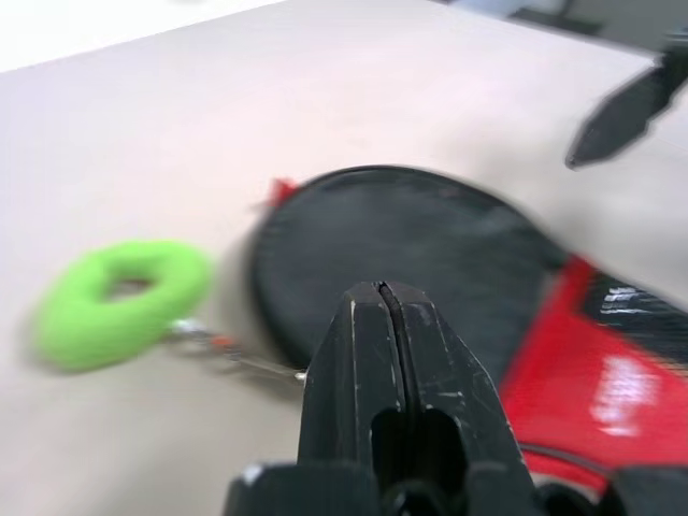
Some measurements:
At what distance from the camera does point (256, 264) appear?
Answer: approximately 213 mm
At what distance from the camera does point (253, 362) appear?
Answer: approximately 190 mm
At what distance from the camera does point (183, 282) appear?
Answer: approximately 205 mm
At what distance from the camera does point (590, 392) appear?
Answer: approximately 176 mm
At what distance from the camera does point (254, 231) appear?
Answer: approximately 261 mm
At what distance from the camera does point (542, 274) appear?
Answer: approximately 234 mm
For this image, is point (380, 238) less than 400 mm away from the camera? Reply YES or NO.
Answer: YES
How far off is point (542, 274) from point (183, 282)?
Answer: approximately 190 mm
